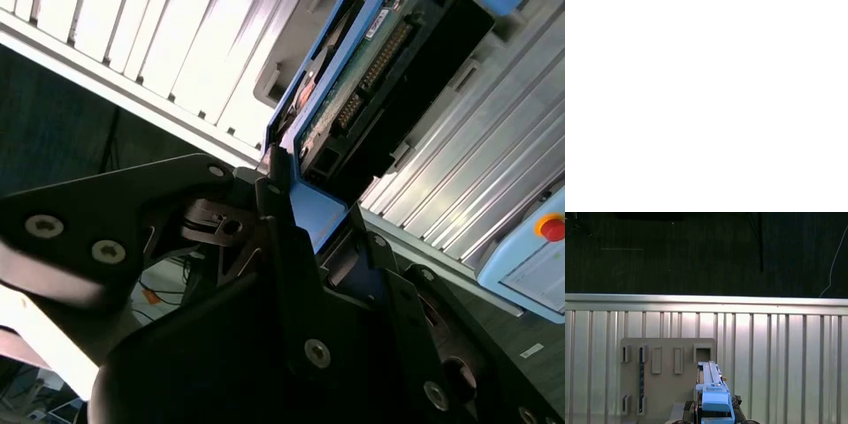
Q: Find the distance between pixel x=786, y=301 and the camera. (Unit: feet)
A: 1.5
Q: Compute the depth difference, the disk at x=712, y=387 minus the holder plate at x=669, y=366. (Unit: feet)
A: -0.9
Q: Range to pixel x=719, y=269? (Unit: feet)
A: 4.2
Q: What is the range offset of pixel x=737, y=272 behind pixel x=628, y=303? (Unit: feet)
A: 2.8
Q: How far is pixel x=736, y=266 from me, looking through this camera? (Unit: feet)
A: 4.2
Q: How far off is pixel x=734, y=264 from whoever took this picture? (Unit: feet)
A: 4.2
